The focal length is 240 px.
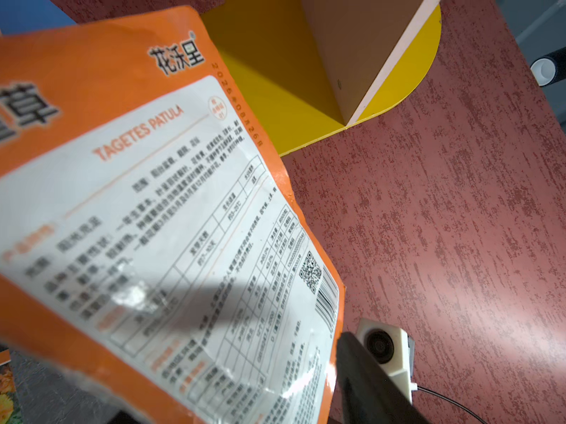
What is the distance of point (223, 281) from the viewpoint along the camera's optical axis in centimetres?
8.3

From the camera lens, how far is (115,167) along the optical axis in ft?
0.20

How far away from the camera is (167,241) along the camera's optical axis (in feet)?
0.22

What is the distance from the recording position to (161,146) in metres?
0.07

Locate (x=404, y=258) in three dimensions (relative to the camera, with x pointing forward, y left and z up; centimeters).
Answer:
(60.1, -29.1, -10.5)

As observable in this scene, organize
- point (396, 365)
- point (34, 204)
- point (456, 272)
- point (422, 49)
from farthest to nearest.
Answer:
point (456, 272) → point (422, 49) → point (396, 365) → point (34, 204)

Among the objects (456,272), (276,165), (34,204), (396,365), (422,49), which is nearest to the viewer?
(34,204)

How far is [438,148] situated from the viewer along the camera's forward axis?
612 millimetres

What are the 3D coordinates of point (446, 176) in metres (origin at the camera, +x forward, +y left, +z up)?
(0.606, -0.393, 0.081)

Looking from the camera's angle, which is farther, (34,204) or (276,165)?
(276,165)

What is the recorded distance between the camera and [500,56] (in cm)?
61.4

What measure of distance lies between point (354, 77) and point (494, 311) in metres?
0.64

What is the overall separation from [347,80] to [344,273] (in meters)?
0.46

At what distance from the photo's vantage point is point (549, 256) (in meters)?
0.58

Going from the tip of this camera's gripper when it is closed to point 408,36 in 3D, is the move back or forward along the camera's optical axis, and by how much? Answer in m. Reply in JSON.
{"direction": "forward", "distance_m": 0.053}

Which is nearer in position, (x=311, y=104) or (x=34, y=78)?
(x=34, y=78)

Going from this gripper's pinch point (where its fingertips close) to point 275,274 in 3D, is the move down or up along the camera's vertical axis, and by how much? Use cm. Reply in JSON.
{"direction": "up", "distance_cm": 2.4}

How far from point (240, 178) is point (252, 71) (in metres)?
0.26

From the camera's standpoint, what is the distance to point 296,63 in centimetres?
29.9

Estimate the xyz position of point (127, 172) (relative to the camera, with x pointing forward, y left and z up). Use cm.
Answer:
(6.1, 4.2, 1.0)

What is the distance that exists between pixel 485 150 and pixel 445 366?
19.07 inches

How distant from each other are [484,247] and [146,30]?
29.07 inches

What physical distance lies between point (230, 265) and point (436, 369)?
2.295 feet

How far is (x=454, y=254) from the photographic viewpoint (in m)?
0.59

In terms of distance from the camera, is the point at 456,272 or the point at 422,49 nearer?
the point at 422,49

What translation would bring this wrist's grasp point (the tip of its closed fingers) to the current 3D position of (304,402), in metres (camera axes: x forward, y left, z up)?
(0.009, -0.015, -0.027)

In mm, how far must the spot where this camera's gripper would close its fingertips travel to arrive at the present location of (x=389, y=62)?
184
